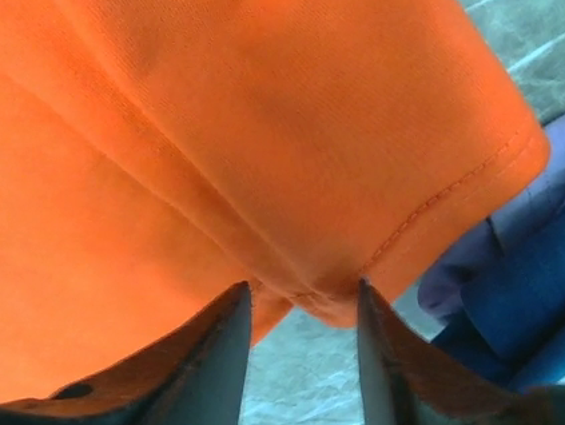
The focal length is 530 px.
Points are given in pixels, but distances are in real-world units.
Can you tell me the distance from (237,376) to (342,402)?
124 mm

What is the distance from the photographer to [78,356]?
0.163 m

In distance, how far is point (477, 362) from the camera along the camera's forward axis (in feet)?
0.493

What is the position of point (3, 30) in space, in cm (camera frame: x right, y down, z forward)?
(-4.9, -3.2, 9.7)

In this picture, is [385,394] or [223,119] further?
[223,119]

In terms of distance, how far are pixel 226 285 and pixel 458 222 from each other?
69 mm

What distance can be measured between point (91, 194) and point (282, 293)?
0.059 meters

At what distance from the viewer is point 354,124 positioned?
0.397 feet

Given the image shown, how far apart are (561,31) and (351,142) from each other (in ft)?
0.220

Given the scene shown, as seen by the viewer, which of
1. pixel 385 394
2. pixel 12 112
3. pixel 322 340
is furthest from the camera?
pixel 322 340

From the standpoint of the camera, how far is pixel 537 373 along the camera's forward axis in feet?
0.459

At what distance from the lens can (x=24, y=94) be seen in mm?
108

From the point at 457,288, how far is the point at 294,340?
0.200 feet

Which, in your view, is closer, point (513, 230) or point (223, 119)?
point (223, 119)

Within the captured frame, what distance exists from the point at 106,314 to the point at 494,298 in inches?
4.36

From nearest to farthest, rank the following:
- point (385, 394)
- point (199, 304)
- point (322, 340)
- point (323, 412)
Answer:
point (385, 394) → point (199, 304) → point (322, 340) → point (323, 412)

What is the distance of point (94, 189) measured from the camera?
0.126 meters

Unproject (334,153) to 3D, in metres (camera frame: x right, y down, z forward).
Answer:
(0.012, -0.014, 0.124)

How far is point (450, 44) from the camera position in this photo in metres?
0.113

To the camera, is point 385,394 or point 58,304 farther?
point 58,304

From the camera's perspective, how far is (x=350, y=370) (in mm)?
214

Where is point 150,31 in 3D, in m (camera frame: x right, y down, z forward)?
(-0.024, -0.033, 0.099)

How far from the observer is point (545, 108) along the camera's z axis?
151 mm
